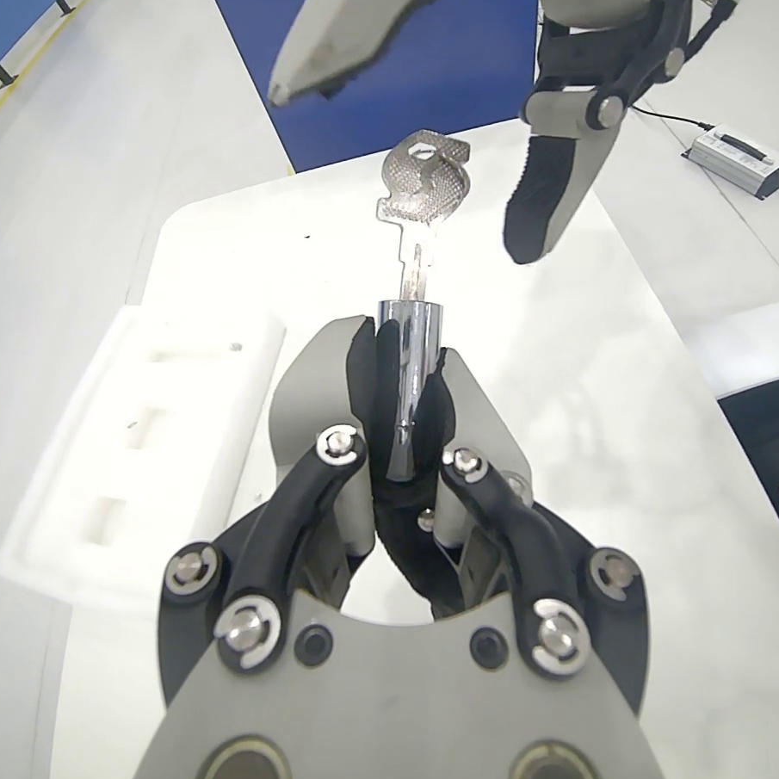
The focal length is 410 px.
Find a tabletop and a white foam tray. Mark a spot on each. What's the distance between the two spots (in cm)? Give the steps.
Tabletop: pixel (608, 411), depth ≈ 35.9 cm
White foam tray: pixel (46, 498), depth ≈ 37.6 cm
Gap across the image ≈ 53.0 cm
Depth gap = 37.6 - 35.9 = 1.7 cm
Straight-line distance = sqrt(gap across the image^2 + depth gap^2) = sqrt(53.0^2 + 1.7^2) = 53.0 cm
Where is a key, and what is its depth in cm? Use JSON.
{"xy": [423, 188], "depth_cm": 11.6}
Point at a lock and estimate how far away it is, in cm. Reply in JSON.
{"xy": [413, 326], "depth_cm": 11.1}
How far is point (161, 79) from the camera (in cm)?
237.2
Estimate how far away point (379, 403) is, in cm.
11.0
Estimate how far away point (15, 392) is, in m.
1.345
